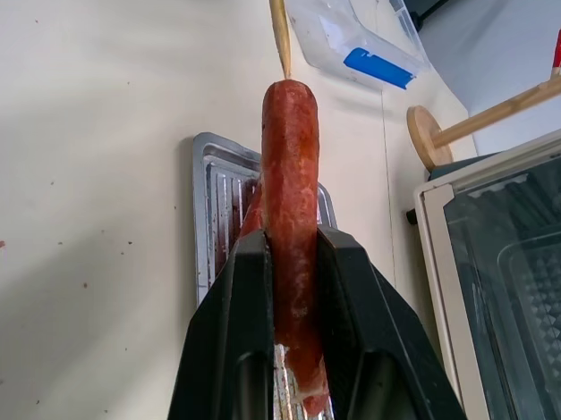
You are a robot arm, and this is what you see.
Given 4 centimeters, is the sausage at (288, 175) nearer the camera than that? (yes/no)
no
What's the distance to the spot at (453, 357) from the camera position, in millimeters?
325 millimeters
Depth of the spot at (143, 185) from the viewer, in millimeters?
176 millimeters
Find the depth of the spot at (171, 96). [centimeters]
20.9 centimeters
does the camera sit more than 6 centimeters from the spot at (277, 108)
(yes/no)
yes
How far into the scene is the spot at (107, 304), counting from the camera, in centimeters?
14.6 centimeters
